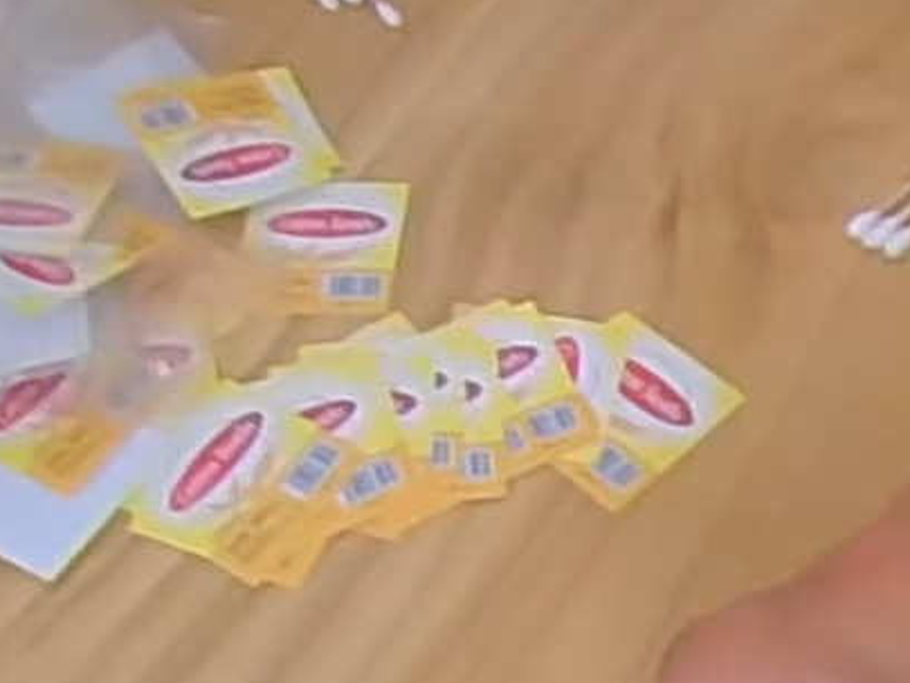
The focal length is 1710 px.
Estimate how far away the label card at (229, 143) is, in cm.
44.1
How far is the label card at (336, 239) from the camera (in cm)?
42.5
